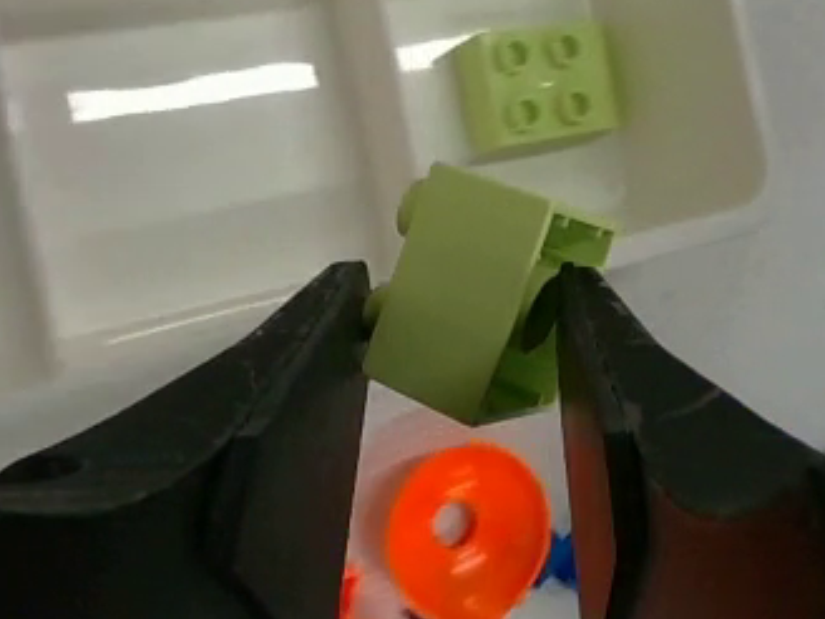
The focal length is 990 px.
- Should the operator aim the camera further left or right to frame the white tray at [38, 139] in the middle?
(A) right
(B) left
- (B) left
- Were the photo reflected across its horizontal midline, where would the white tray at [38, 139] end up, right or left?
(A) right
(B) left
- (B) left
